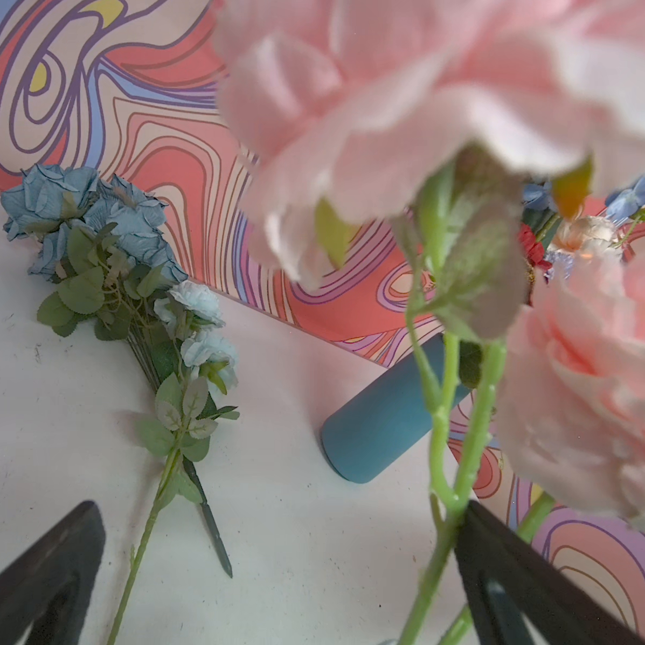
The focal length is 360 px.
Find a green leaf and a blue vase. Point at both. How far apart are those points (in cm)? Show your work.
Green leaf: at (157, 438), depth ≈ 31.4 cm
Blue vase: at (383, 421), depth ≈ 45.5 cm
Offset across the image ≈ 23.9 cm
Depth offset = 45.5 - 31.4 = 14.1 cm
Total distance = sqrt(offset across the image^2 + depth offset^2) = sqrt(23.9^2 + 14.1^2) = 27.7 cm
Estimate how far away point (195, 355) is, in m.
0.397
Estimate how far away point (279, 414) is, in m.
0.504
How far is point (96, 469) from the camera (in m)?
0.304
